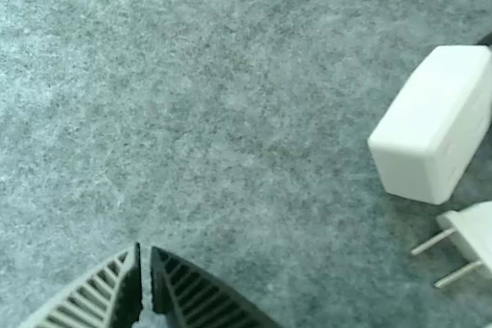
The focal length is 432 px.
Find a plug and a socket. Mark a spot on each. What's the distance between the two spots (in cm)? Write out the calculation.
Plug: pixel (466, 242), depth ≈ 14.3 cm
Socket: pixel (436, 124), depth ≈ 13.4 cm
Gap in the image plane ≈ 4.0 cm
Depth gap = 14.3 - 13.4 = 0.9 cm
Straight-line distance = sqrt(gap in the image plane^2 + depth gap^2) = sqrt(4.0^2 + 0.9^2) = 4.1 cm
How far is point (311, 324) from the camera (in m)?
0.15
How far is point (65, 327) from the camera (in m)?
0.09
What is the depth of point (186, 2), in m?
0.19
